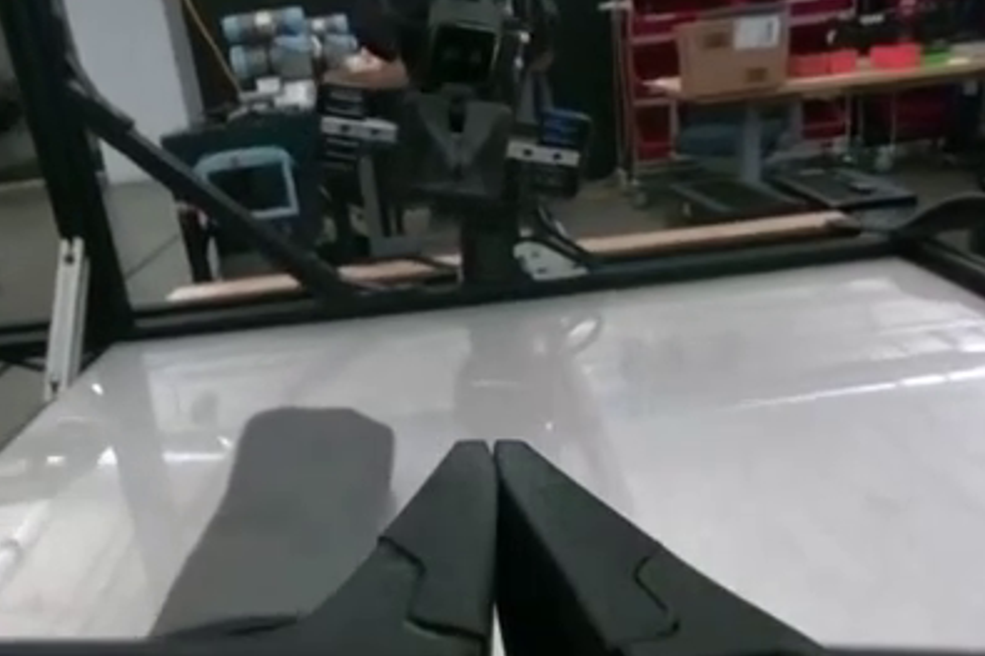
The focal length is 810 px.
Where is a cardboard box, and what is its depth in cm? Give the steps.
Pixel: (731, 48)
Edge pixels: (680, 60), (788, 45)
Apparent size = √((788 − 680)² + (60 − 45)²) = 109 px
Physical size ≈ 31.9 cm
Distance = focal length × physical size / apparent size = 810 × 31.9 / 109 = 237.1 cm
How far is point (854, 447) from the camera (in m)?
0.443
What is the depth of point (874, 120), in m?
3.760
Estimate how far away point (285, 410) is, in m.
0.545
